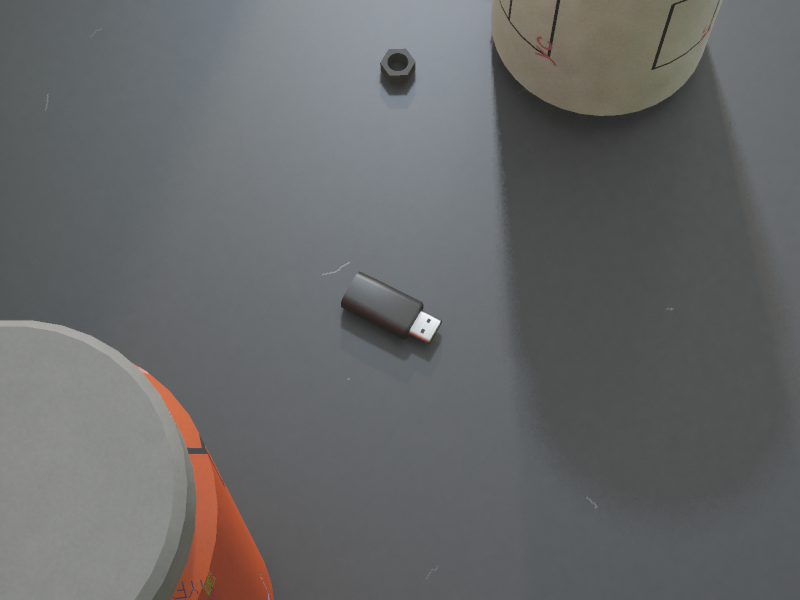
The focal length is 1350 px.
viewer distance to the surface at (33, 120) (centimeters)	42.1
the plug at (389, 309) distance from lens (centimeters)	38.8
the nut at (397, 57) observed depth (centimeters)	42.6
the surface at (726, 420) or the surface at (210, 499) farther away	surface at (726, 420)
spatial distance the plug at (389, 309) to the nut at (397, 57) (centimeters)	8.8
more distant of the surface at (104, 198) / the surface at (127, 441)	surface at (104, 198)
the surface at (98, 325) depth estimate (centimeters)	39.5
